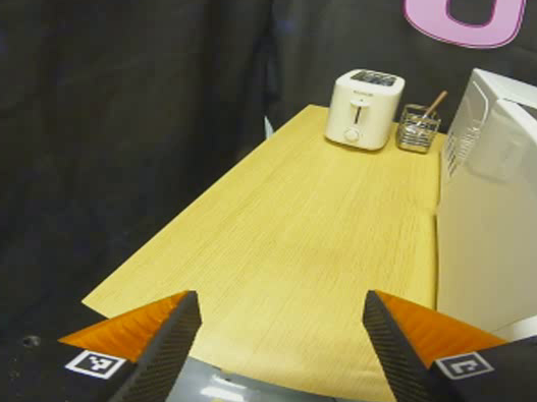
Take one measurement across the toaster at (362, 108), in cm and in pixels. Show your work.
Physical span ≈ 12.1 cm
Opposite edges: (330, 101), (393, 116)
Span in the image = √((393 - 330)² + (116 - 101)²) = 65 px
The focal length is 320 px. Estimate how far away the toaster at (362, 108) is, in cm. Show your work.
Distance = focal length × physical span / span in the image = 320 × 12.1 / 65 = 59.6 cm
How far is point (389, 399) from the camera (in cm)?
23.1
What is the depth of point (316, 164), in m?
0.571
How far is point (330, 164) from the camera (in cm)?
57.6
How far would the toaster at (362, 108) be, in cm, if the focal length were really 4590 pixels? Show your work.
Distance = focal length × physical span / span in the image = 4590 × 12.1 / 65 = 854.4 cm
